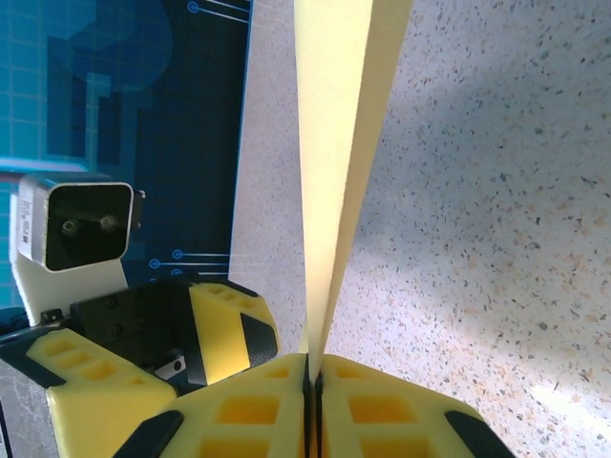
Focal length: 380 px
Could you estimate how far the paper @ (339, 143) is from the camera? approximately 67 mm
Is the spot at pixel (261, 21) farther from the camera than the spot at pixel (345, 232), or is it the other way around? the spot at pixel (261, 21)
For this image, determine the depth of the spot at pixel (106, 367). approximately 131 mm
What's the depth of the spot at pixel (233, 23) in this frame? approximately 658 mm
